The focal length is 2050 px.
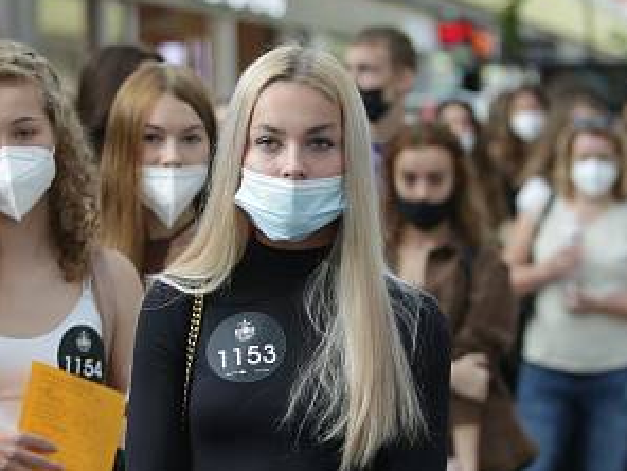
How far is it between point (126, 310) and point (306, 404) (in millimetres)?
825

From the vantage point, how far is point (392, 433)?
3.22 meters

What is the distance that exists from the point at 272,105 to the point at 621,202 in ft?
15.7

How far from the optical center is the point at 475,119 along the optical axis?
31.9 ft

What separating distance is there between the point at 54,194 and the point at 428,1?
3139 centimetres

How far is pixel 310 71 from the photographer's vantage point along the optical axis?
3315 millimetres

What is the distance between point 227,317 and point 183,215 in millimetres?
1545

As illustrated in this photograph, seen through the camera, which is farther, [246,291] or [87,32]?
[87,32]

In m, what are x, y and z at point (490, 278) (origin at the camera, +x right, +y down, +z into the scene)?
(0.54, 0.13, 6.29)

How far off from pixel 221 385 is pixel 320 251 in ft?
0.99

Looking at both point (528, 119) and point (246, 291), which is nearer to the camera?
point (246, 291)

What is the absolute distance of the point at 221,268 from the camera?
332cm

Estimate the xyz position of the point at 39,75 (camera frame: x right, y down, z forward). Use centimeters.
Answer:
(-52, -30, 391)

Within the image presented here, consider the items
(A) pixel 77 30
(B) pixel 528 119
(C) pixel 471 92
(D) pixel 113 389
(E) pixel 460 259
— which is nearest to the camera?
(D) pixel 113 389

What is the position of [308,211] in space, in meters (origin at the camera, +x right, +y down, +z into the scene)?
(-0.01, -0.04, 3.27)

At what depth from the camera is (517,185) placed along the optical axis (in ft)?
31.6

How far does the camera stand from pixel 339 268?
3313 mm

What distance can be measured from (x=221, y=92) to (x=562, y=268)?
1853cm

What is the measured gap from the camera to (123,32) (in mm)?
22040

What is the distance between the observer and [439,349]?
11.0 ft

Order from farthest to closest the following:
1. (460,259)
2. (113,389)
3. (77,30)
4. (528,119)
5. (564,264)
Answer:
(77,30), (528,119), (564,264), (460,259), (113,389)

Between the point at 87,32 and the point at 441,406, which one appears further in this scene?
the point at 87,32

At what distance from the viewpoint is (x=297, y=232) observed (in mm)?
3279
